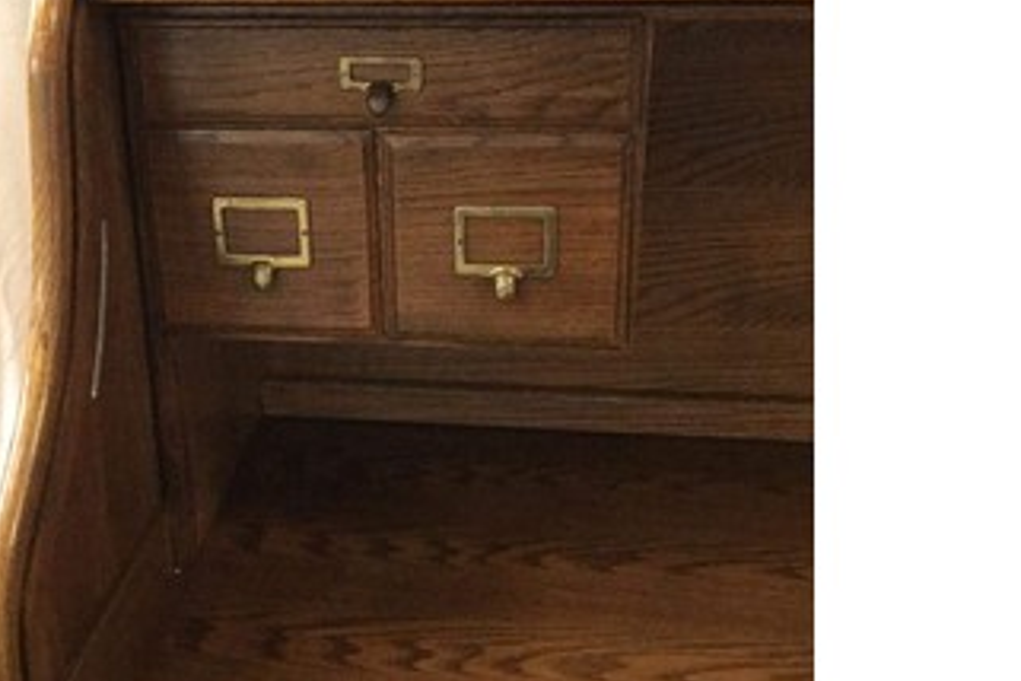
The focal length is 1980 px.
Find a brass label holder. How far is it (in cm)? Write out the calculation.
Pixel: (504, 272)
Endpoints: (453, 243), (555, 249)
Apparent span = sqrt((555 - 453)**2 + (249 - 243)**2) = 102 px
True span ~ 6.2 cm
Distance = focal length * true span / apparent span = 1980 * 6.2 / 102 = 120.4 cm
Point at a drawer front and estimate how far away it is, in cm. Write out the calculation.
Pixel: (389, 71)
Endpoints: (141, 71), (637, 71)
Apparent span = 637 - 141 = 496 px
True span ~ 29.9 cm
Distance = focal length * true span / apparent span = 1980 * 29.9 / 496 = 119.4 cm
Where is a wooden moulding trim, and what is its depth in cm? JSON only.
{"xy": [36, 396], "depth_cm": 114.8}
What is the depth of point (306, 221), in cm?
122.4
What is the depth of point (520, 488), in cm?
149.7
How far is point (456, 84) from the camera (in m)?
1.191
